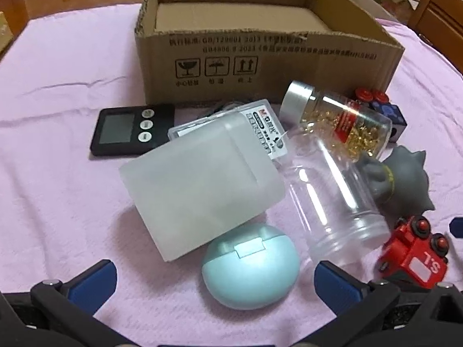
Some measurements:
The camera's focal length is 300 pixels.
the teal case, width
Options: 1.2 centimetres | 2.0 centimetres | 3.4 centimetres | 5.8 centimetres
5.8 centimetres
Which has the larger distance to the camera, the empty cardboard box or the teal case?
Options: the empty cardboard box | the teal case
the empty cardboard box
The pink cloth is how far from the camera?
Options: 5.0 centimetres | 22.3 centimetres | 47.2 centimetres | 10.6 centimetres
22.3 centimetres
